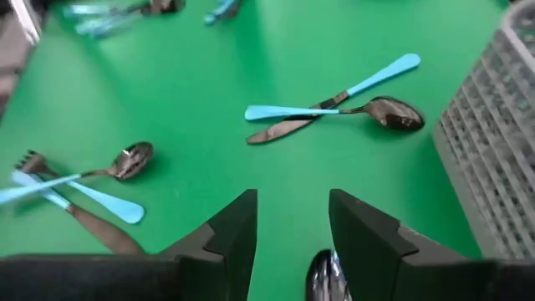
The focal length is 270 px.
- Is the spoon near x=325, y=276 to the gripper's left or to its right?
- Right.
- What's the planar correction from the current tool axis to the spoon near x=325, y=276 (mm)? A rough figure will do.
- Right: 35 mm, down: 115 mm.
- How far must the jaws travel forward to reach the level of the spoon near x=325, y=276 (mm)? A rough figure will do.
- Roughly 73 mm.
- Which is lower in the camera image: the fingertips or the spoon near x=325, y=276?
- The spoon near x=325, y=276.
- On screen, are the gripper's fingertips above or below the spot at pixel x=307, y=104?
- Below.
